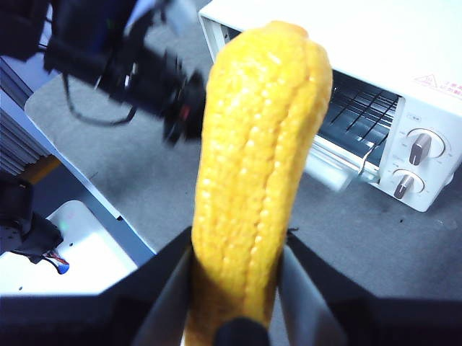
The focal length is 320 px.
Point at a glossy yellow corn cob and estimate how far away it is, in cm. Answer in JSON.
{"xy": [270, 84], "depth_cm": 8.5}
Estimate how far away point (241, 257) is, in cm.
10.0
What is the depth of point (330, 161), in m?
0.476
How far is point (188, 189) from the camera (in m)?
0.536
